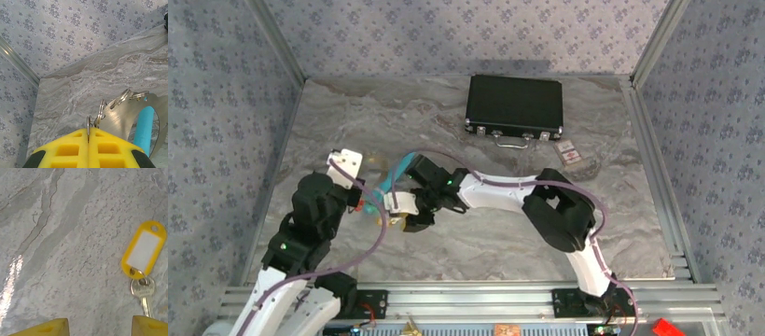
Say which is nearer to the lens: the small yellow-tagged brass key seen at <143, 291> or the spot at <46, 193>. The small yellow-tagged brass key seen at <143, 291> is in front.
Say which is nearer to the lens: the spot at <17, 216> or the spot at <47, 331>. The spot at <47, 331> is in front.
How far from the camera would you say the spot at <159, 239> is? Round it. Somewhere near 16 centimetres.
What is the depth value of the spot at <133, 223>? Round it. Estimated at 16 centimetres.
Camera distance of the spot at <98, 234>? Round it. Depth: 16 centimetres.
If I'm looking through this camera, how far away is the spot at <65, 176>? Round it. Approximately 18 centimetres.
